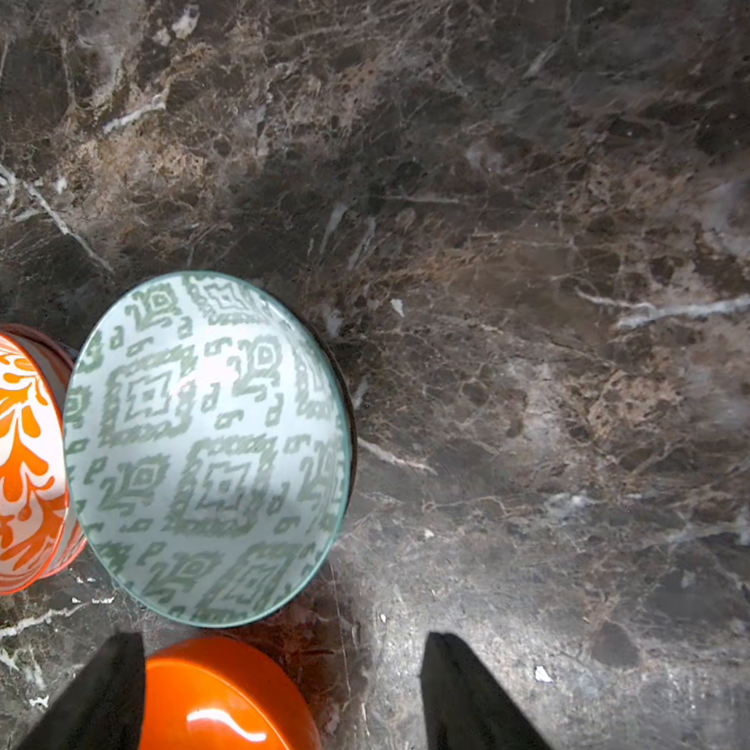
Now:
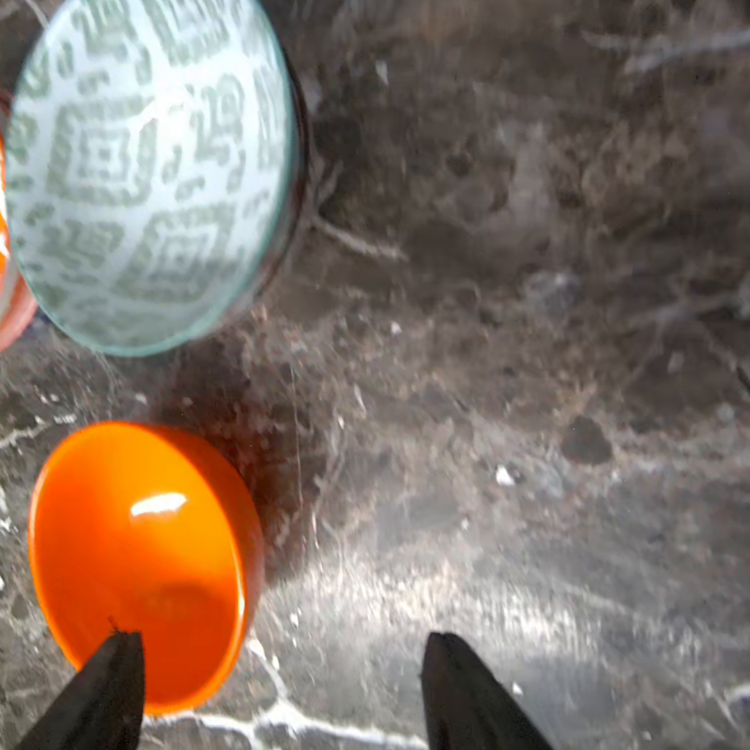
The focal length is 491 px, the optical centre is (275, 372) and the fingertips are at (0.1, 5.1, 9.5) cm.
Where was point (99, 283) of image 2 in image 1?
[152, 524]
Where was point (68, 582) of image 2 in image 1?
out of view
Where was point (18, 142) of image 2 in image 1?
[75, 411]
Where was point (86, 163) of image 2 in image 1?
[132, 407]
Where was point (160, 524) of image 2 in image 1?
[216, 728]
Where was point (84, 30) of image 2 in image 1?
[134, 315]
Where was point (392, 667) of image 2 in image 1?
out of view
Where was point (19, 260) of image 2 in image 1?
[80, 518]
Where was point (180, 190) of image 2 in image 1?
[220, 420]
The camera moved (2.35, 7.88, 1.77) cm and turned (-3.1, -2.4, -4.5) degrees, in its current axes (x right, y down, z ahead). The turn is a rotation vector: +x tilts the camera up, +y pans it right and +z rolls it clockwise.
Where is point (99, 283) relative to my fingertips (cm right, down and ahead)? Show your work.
Same point in image 1: (152, 524)
Lens distortion: small, but non-square pixels can throw off triangulation
Estimated depth ≈ 19.8 cm
Right of the camera ≈ -7.1 cm
Down from the camera ≈ -3.4 cm
From the fingertips = (right, down, depth) - fingertips = (-7.1, -3.4, 19.8) - (0.1, 5.1, 9.5) = (-7.2, -8.5, 10.3) cm
Between the fingers? no
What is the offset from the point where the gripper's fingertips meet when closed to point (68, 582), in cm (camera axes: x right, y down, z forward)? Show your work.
Same point in image 1: out of view, so can't triangulate
Estimated depth ≈ 22.7 cm
Right of the camera ≈ -9.6 cm
Down from the camera ≈ 9.0 cm
From the fingertips = (right, down, depth) - fingertips = (-9.6, 9.0, 22.7) - (0.1, 5.1, 9.5) = (-9.7, 3.9, 13.2) cm
Between the fingers? no
